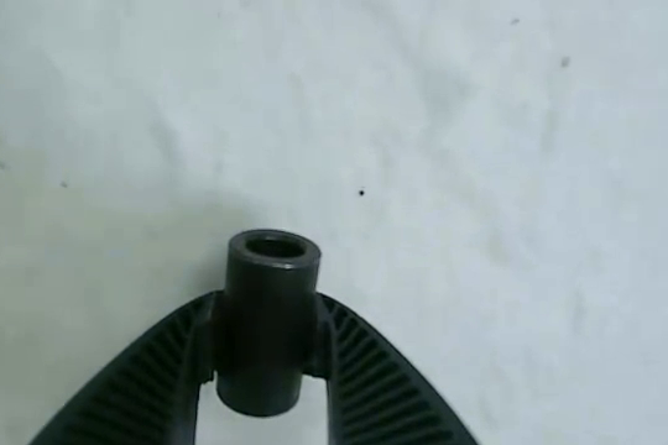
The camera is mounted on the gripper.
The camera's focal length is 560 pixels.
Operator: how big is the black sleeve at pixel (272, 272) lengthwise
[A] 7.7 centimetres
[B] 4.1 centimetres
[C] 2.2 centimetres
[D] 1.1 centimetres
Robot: [B]
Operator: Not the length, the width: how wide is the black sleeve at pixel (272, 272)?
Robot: 2.2 centimetres.
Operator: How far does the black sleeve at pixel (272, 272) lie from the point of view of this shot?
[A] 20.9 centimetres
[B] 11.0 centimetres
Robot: [B]
